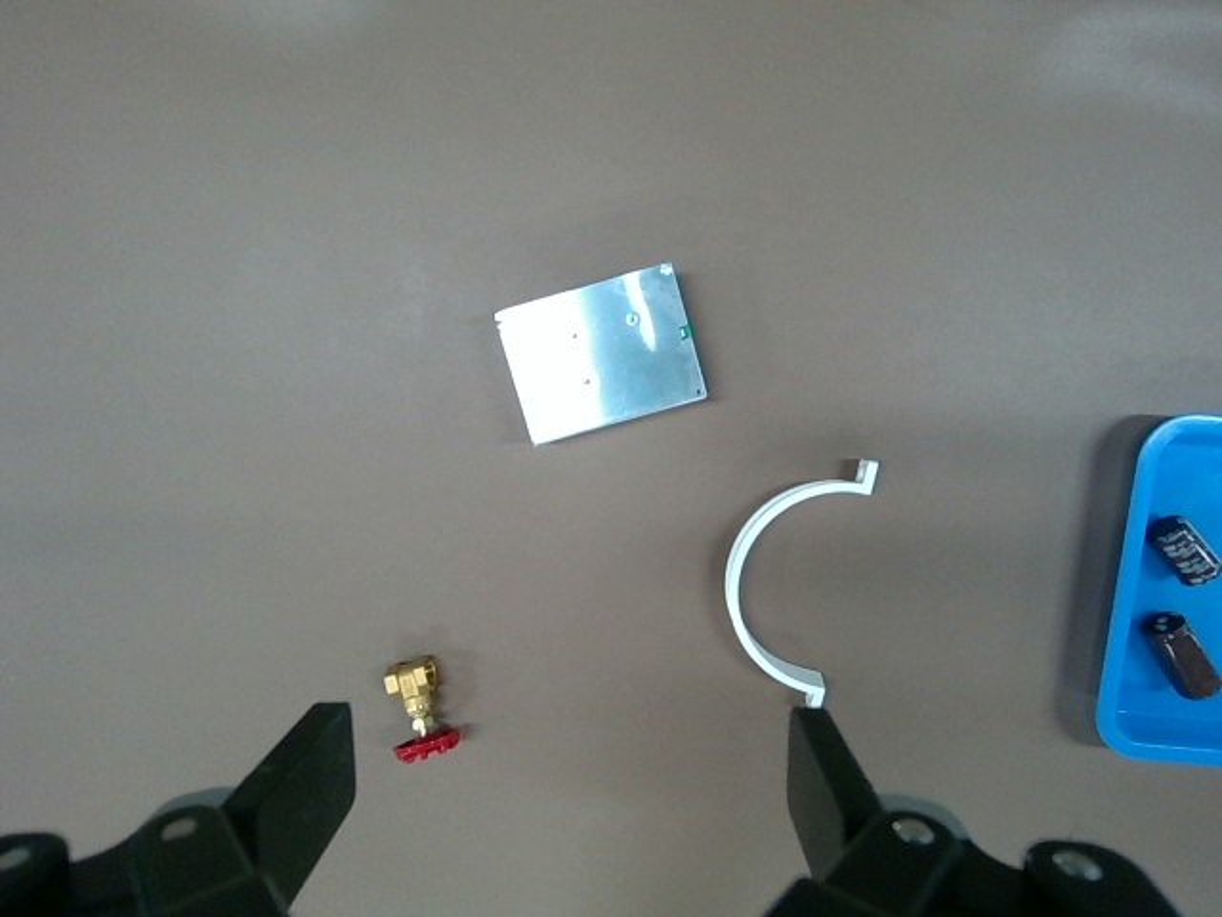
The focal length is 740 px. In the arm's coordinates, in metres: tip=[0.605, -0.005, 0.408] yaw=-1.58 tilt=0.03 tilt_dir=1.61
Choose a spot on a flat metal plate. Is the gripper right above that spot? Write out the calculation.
Flat metal plate: at (602, 354)
Going straight down, the gripper lands at: (620, 498)
Gap right in the picture ≈ -0.010 m
Gap up in the picture ≈ 0.110 m
Picture right, in the arm's axes = (cos(yaw), sin(yaw)) = (cos(-1.58), sin(-1.58)) = (-0.009, -1.000)
Picture up, in the arm's axes = (-sin(yaw), cos(yaw)) = (1.000, -0.009)
Move = gap right × picture right + gap up × picture up = -0.010 × (-0.009, -1.000) + 0.110 × (1.000, -0.009) = (0.110, 0.009) m
New position = tip + move = (0.605, -0.005) + (0.110, 0.009) = (0.715, 0.004) m
Length of the move = √(0.110² + 0.009²) = 0.110 m
Lined up (within 0.02 m)? 0.110 ≥ 0.02, so no
